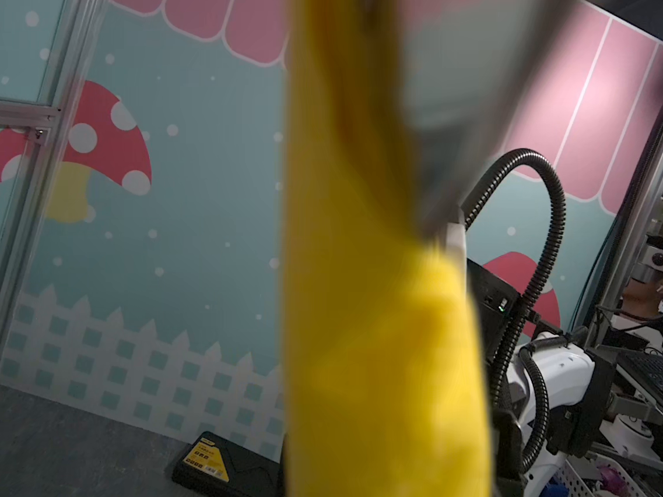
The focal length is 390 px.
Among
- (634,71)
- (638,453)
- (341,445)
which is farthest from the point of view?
(638,453)

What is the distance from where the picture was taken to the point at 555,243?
24.9cm

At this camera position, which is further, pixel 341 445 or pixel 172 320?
pixel 172 320

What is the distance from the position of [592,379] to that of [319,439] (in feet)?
1.503

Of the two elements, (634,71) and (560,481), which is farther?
(560,481)

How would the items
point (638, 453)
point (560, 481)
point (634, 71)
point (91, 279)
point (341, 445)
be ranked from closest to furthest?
point (341, 445)
point (634, 71)
point (91, 279)
point (560, 481)
point (638, 453)

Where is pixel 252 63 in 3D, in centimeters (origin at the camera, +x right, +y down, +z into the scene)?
(-13.2, -30.0, 67.4)

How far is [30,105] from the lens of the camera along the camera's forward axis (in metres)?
0.653

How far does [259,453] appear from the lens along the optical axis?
82.5 cm

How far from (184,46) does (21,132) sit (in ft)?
0.918

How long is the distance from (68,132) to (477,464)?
841 mm

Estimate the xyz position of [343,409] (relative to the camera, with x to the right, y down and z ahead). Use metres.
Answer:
(0.003, 0.024, 0.067)

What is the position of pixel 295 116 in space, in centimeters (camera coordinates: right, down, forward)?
(-0.7, -2.4, 7.5)

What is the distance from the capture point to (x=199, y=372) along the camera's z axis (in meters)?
0.801

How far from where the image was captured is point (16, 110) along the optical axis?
2.090ft

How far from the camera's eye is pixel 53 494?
2.086 feet

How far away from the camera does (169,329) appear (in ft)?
2.585

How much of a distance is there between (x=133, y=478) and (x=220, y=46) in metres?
0.652

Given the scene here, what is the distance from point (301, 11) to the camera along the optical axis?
0.071 m

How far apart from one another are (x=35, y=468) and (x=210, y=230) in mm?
383

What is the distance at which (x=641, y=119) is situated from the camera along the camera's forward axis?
627 millimetres

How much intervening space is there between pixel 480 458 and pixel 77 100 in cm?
83.6

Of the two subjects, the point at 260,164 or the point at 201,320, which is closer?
the point at 260,164
